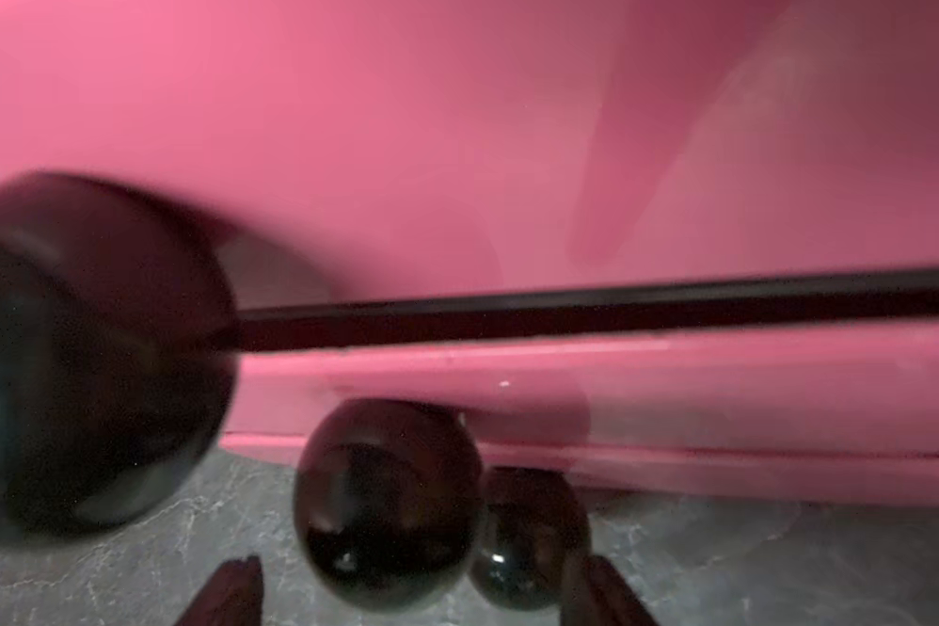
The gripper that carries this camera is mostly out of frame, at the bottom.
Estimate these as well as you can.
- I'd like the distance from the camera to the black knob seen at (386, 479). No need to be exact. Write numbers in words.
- Four inches
